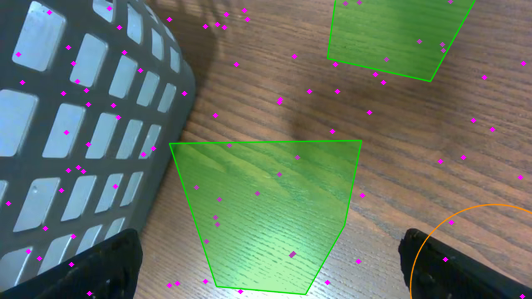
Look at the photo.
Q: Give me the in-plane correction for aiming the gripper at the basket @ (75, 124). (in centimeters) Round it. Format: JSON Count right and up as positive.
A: {"right_cm": -8, "up_cm": 3}
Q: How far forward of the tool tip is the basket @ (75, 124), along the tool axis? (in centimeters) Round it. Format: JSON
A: {"value_cm": 4}
